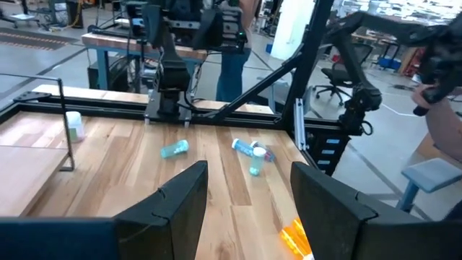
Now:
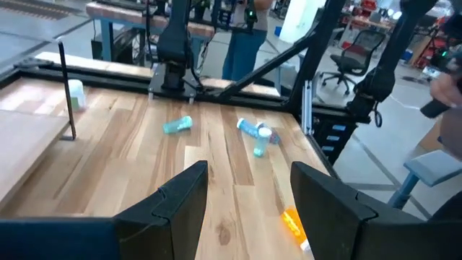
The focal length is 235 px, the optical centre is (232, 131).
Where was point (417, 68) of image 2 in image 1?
[406, 76]
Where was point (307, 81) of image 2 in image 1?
[298, 99]
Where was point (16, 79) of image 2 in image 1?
[16, 113]
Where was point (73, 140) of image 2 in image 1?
[73, 171]
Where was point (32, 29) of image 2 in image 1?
[29, 60]
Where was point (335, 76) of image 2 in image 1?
[327, 89]
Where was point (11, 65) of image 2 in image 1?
[11, 99]
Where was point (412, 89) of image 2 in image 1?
[404, 97]
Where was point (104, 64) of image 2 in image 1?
[100, 93]
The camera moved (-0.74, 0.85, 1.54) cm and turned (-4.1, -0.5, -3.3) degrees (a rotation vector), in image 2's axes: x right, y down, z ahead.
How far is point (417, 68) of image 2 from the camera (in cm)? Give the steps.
Match in image 1: (406, 76)
Lens distortion: small
Without the rotation = (406, 76) rotated by (4.1, 0.5, 3.3) degrees = (416, 68)
Parallax in x = 416 - 417 = -1 px, too small to triangulate
Depth ~ 521.0 cm
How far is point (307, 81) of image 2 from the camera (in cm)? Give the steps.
Match in image 1: (298, 99)
Lens distortion: small
Without the rotation = (298, 99) rotated by (4.1, 0.5, 3.3) degrees = (303, 86)
Parallax in y = 86 - 81 = 5 px, too small to triangulate
Depth ~ 65.6 cm
